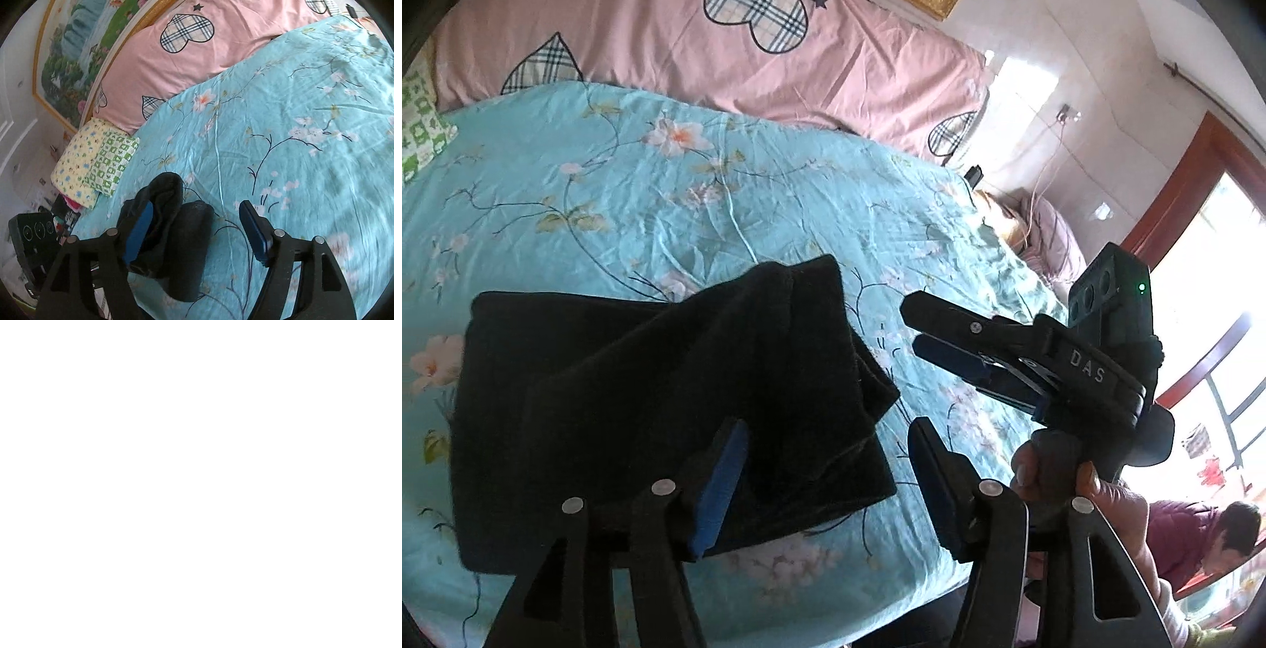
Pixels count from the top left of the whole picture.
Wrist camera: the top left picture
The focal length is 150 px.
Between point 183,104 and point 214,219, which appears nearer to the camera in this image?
point 214,219

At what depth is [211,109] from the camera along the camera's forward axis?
40.9 centimetres

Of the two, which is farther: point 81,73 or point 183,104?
point 81,73

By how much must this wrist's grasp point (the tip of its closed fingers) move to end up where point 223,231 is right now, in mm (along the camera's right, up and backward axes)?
(32, -45, -33)

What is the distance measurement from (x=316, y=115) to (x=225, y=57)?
446 mm

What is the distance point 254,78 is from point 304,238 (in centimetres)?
36.1

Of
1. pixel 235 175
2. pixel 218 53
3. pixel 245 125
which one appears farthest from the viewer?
pixel 218 53

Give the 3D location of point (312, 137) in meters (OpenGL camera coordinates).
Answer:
(0.140, 0.029, -0.141)

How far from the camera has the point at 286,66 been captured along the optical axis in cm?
24.5

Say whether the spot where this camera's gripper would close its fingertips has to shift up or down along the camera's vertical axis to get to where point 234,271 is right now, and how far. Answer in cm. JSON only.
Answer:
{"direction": "down", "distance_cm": 7.4}

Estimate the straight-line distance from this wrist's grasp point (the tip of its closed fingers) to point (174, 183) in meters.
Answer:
0.05

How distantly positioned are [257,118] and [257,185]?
0.430 feet

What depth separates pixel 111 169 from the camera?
2.230ft

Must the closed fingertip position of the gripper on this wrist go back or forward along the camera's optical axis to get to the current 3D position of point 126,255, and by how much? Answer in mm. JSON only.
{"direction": "back", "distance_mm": 65}

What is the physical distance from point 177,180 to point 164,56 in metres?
0.55

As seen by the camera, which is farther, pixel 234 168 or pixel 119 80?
pixel 119 80

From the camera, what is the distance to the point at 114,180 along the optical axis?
0.67 m

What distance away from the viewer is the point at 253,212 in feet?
0.30

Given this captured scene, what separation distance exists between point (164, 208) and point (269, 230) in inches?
4.40

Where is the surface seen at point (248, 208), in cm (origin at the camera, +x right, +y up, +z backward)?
(3.5, -3.1, -9.5)

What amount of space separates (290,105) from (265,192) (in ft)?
0.49

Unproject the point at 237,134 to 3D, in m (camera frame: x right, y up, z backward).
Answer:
(0.074, 0.048, -0.262)

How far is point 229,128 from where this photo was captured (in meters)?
0.29

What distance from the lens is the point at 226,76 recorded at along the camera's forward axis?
1.450 ft

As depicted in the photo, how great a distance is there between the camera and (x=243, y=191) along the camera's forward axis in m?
0.18

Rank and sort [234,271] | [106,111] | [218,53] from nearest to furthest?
[234,271] < [218,53] < [106,111]

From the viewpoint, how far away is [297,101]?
0.19 m
